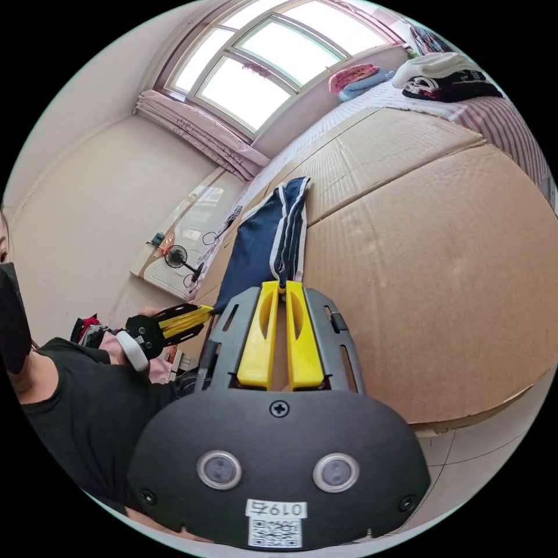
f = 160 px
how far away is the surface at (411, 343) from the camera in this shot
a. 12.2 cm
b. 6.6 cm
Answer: a. 12.2 cm
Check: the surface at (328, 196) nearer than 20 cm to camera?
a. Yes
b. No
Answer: b. No
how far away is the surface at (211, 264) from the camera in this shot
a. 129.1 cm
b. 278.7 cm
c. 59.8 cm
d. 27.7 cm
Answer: a. 129.1 cm
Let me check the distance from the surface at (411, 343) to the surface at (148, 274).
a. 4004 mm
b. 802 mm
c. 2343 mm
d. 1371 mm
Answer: c. 2343 mm
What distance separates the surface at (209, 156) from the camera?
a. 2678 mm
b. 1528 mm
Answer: a. 2678 mm
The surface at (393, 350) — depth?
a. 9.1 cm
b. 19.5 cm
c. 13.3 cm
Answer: c. 13.3 cm
